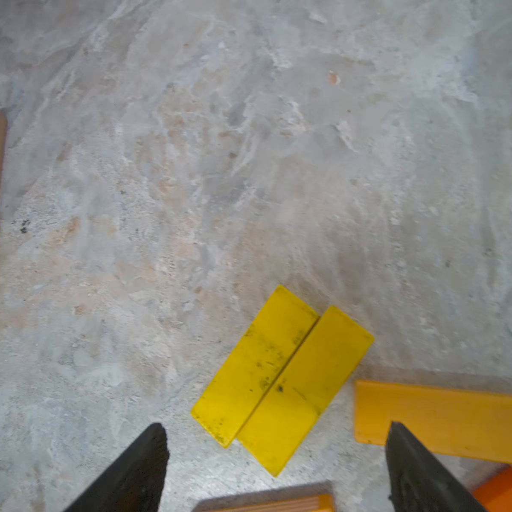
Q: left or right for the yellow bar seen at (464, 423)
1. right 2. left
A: 1
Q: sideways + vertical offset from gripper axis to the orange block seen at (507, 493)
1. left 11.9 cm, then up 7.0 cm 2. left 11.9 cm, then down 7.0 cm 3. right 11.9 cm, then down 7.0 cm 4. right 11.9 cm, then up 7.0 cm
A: 3
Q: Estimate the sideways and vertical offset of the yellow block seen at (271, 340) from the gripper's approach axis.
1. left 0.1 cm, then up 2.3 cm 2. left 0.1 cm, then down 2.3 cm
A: 2
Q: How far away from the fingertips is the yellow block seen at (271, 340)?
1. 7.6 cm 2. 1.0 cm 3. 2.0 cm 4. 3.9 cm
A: 1
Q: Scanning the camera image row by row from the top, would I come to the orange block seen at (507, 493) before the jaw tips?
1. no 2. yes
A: 1
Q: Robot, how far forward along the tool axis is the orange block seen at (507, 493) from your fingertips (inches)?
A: 0.8 in.
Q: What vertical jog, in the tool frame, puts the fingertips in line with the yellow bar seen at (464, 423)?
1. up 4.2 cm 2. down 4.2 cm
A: 2
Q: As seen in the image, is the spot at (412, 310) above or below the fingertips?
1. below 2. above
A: 2
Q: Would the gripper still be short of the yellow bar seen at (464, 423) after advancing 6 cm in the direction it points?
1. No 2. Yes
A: 1
